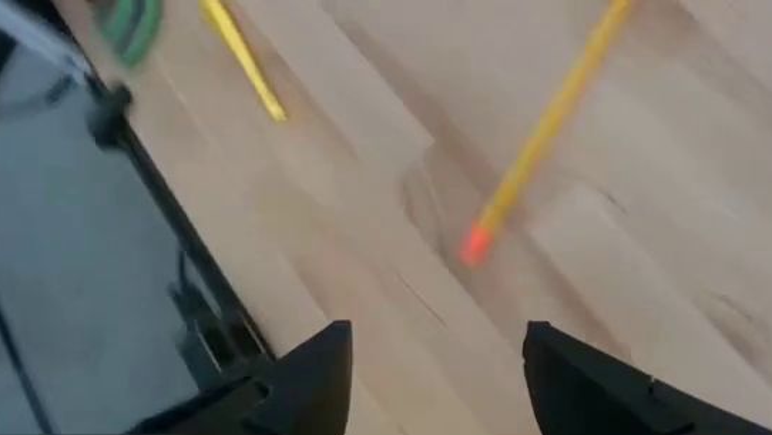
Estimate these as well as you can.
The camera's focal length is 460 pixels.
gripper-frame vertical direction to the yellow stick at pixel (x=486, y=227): down
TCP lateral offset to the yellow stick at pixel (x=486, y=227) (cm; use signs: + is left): -4.2
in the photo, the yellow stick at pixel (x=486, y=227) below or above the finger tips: above
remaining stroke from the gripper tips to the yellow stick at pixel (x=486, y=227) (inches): 6.8
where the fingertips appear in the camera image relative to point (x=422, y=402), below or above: above
